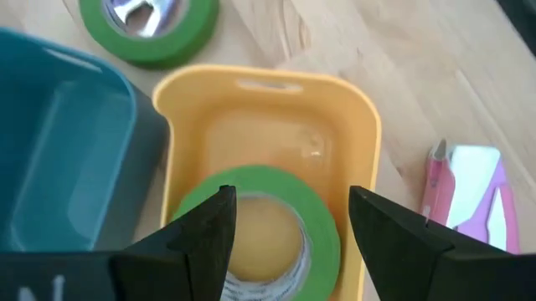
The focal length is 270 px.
Operator: Does the ray from the fingers go within 0.6 inches of the green tape roll at (265,180)?
Robot: Nope.
Operator: 4 inches forward along the gripper axis — would that still leave it short of the green tape roll at (265,180)?
Robot: Nope.
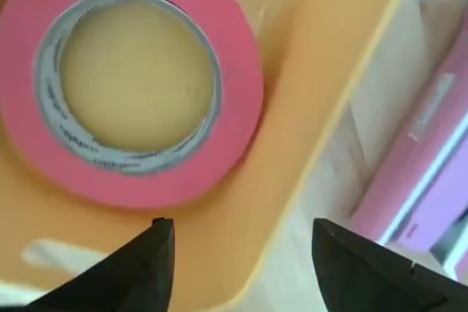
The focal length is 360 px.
Operator: Does the ray from the fingers go within 1 inch of the pink tape roll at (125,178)?
Robot: Nope.
Operator: 6 inches forward along the gripper axis — would that still leave it short of the pink tape roll?
Robot: Nope.
